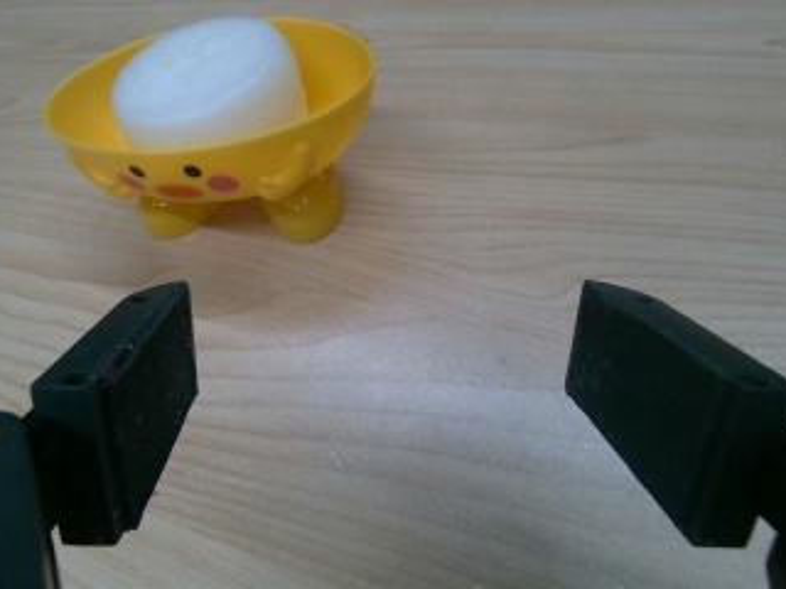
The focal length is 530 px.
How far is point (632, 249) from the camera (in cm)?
17.4
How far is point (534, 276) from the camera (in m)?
0.18
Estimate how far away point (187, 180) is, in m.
0.17
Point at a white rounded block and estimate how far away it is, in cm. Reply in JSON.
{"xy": [210, 79], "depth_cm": 16.9}
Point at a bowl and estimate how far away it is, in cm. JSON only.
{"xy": [266, 160], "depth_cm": 16.6}
